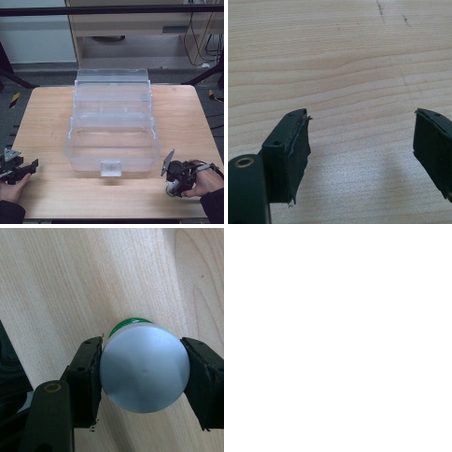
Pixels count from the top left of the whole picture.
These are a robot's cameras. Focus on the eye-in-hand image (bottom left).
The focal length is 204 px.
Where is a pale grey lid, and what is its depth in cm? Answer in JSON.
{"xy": [144, 374], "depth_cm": 8.1}
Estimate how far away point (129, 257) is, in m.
0.132
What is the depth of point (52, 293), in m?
0.136
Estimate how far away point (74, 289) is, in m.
0.136
